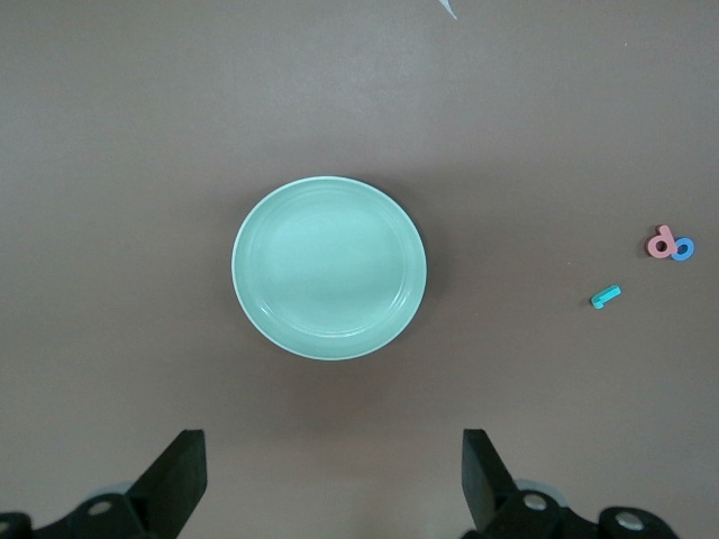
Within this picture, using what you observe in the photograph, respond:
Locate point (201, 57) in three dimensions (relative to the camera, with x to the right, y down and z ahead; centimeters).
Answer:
(-15.1, -20.3, 40.5)

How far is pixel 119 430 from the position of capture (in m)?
0.530

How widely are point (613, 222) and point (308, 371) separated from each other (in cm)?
36.9

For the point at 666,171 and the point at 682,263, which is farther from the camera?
the point at 682,263

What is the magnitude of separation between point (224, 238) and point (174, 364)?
0.543 ft

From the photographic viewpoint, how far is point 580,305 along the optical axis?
1.572 feet

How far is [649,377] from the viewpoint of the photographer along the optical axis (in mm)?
506

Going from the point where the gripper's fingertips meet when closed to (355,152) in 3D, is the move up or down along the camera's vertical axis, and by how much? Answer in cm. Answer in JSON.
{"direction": "up", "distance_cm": 18.3}

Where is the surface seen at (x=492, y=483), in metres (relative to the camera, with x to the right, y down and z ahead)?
(0.035, 0.056, 0.115)

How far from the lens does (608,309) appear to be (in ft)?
1.576

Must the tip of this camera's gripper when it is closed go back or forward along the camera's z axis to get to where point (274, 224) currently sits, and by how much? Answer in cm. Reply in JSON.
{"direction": "forward", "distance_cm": 28.0}

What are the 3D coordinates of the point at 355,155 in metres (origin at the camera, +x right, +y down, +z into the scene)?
(-0.007, -0.118, 0.432)

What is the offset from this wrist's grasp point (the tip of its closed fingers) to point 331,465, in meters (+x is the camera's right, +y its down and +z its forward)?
(-0.028, 0.178, 0.380)

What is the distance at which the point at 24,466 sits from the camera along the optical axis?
0.547 metres

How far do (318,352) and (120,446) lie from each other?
0.291 metres

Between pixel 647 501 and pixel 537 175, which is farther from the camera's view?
pixel 647 501

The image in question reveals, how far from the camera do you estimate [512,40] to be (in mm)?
400

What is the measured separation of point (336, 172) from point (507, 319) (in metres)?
0.246

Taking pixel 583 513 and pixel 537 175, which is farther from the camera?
pixel 583 513

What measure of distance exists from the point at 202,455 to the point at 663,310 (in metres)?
0.512

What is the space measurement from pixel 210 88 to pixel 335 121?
123 mm

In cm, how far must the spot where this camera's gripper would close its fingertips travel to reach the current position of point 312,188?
30.6

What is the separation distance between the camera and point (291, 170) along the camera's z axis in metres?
0.436

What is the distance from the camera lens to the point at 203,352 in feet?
1.631

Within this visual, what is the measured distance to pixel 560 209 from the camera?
44.7 cm

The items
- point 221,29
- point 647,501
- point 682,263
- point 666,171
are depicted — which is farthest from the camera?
point 647,501

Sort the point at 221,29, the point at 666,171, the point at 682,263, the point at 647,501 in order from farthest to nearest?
the point at 647,501 > the point at 682,263 > the point at 666,171 > the point at 221,29
